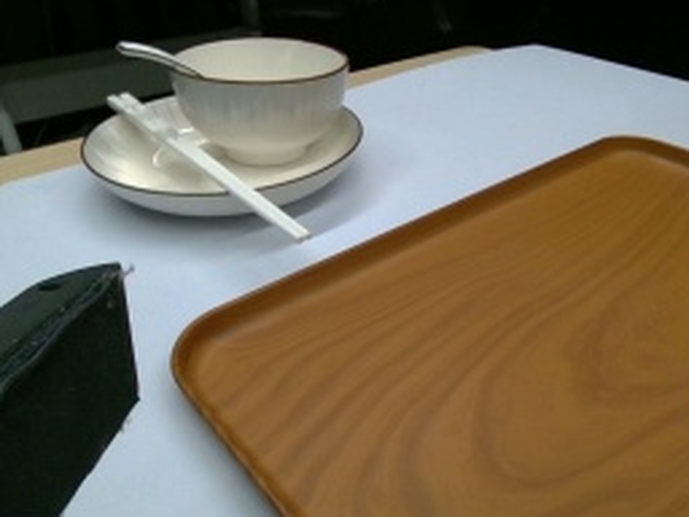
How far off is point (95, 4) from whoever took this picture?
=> ~158.4 cm
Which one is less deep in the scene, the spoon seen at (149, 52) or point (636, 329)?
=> point (636, 329)
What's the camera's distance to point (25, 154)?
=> ~50.1 cm
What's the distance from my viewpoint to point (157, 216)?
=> ~36.5 cm
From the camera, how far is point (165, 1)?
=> ~164.1 cm
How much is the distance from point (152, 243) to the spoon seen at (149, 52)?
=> ~11.5 cm
